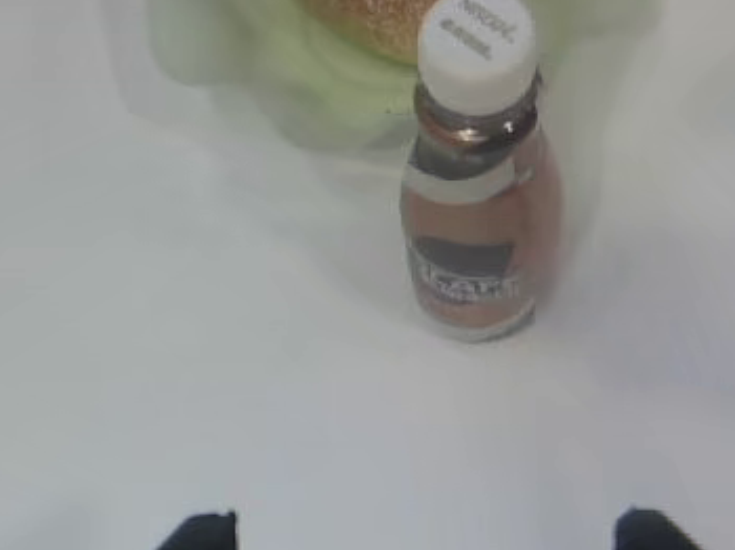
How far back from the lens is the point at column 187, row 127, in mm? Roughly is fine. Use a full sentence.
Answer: From where the picture was taken, the point at column 187, row 127 is about 471mm away.
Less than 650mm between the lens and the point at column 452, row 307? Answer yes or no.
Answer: Yes
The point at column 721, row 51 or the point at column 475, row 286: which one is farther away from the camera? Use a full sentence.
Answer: Between the point at column 721, row 51 and the point at column 475, row 286, the more distant from the lens is the point at column 721, row 51.
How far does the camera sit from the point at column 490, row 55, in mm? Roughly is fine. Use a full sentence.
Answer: Relative to the camera, the point at column 490, row 55 sits at a depth of 271mm.
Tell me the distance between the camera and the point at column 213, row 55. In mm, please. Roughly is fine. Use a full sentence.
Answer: The image puts the point at column 213, row 55 at a depth of 437mm.
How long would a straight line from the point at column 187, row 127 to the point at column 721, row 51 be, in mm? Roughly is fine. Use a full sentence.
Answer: Measured in 3D, the distance from the point at column 187, row 127 to the point at column 721, row 51 is 238mm.
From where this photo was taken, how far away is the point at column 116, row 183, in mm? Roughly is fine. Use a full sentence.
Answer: From the lens, the point at column 116, row 183 is about 463mm away.
